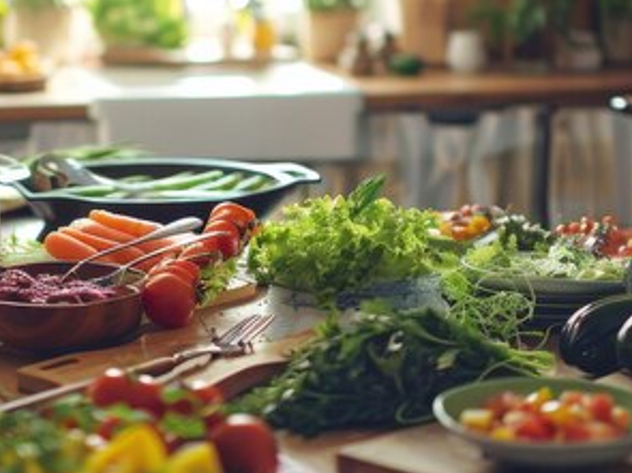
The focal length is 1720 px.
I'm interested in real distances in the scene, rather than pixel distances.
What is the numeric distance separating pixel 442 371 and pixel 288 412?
0.18 metres

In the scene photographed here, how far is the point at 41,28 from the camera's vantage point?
5.23m

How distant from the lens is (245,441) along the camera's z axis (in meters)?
1.59

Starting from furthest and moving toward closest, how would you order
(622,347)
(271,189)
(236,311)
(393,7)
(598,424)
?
(393,7)
(271,189)
(236,311)
(622,347)
(598,424)

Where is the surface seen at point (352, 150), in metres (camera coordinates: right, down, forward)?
(0.10, -0.23, 4.68)

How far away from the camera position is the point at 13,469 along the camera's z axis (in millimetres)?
1445

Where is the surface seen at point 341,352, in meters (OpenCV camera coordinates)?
(0.03, 0.13, 1.90)

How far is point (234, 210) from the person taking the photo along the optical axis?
257 cm

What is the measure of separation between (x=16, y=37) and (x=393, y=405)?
3634 millimetres

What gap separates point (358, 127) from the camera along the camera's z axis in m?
4.70

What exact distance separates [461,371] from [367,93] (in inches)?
110

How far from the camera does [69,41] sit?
5305mm

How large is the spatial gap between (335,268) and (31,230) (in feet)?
2.54

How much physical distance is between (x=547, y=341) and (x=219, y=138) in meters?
2.45

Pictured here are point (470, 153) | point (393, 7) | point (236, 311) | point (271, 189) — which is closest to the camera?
point (236, 311)

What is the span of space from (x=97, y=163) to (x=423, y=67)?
94.0 inches

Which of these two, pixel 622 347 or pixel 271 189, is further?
pixel 271 189

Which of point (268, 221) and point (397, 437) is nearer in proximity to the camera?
point (397, 437)

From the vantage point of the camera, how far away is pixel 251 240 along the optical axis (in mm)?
2567

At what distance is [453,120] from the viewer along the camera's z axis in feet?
15.5

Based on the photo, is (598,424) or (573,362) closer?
(598,424)

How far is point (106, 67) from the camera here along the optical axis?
523 cm

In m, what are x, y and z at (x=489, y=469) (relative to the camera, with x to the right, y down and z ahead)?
(0.17, 0.23, 1.67)
